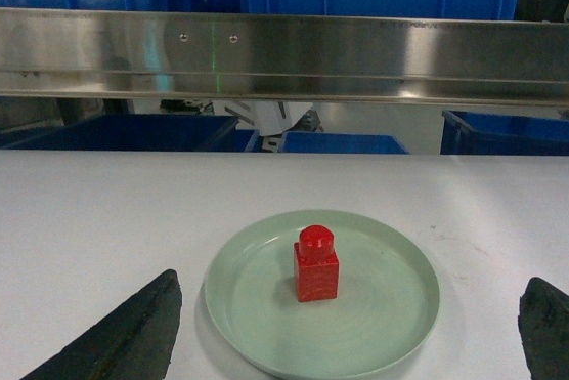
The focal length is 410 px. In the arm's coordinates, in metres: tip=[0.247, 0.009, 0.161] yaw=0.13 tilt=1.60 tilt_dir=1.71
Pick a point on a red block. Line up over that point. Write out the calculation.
Red block: pixel (316, 264)
Going straight down, the gripper lands: below the picture
Gap right in the picture ≈ -0.006 m
Gap up in the picture ≈ 0.164 m
Picture right, in the arm's axes = (cos(yaw), sin(yaw)) = (cos(0.13), sin(0.13)) = (0.992, 0.130)
Picture up, in the arm's axes = (-sin(yaw), cos(yaw)) = (-0.130, 0.992)
Move = gap right · picture right + gap up · picture up = -0.006 · (0.992, 0.130) + 0.164 · (-0.130, 0.992) = (-0.027, 0.162) m
Goal = tip + move = (0.247, 0.009) + (-0.027, 0.162) = (0.220, 0.171) m
Distance to move = √((-0.027)² + 0.162²) = 0.164 m
Already lined up (within 0.02 m)? 0.164 ≥ 0.02, so no
